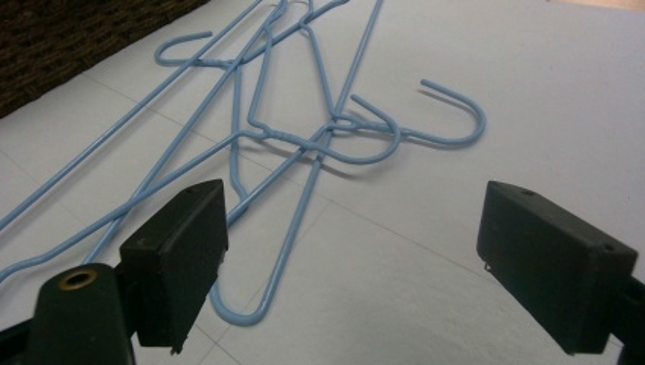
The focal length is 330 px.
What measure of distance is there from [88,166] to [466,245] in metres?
0.249

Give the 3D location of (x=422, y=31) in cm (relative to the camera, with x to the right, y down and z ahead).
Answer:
(9.2, -13.8, 29.8)

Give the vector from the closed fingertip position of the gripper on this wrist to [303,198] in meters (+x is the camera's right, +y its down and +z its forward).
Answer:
(-0.019, 0.001, 0.081)

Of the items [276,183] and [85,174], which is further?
[85,174]

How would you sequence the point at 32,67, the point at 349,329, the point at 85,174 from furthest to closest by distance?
the point at 32,67 > the point at 85,174 > the point at 349,329

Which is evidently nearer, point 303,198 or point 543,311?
point 543,311

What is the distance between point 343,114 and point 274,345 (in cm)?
15.3

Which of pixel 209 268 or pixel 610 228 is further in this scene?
pixel 610 228

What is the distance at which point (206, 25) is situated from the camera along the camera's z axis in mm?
349

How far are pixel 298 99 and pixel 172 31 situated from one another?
196mm

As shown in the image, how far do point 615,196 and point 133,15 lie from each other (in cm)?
41.7

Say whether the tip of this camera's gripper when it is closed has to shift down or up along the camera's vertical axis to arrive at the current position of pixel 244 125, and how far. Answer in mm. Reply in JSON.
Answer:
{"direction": "up", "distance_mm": 51}

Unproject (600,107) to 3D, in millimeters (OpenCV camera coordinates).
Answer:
(183, -50, 214)

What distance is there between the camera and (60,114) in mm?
274

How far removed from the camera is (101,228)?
196mm

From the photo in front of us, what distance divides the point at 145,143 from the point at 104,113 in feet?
0.209

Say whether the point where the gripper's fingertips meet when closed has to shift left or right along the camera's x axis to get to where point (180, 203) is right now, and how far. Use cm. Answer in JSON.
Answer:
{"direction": "left", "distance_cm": 4.3}

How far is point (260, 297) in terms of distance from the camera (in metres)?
0.160

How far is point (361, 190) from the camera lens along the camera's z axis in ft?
0.634

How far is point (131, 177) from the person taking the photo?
22.0cm

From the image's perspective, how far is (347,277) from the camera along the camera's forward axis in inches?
6.35

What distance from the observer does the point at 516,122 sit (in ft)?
0.703

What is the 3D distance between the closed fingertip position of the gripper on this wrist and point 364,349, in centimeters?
7.0

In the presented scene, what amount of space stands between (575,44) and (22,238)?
41.4cm

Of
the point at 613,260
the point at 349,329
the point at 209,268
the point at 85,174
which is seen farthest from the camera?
the point at 85,174

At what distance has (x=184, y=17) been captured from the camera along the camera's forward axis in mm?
366

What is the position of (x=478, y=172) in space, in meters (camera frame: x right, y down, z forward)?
(0.092, -0.006, 0.193)
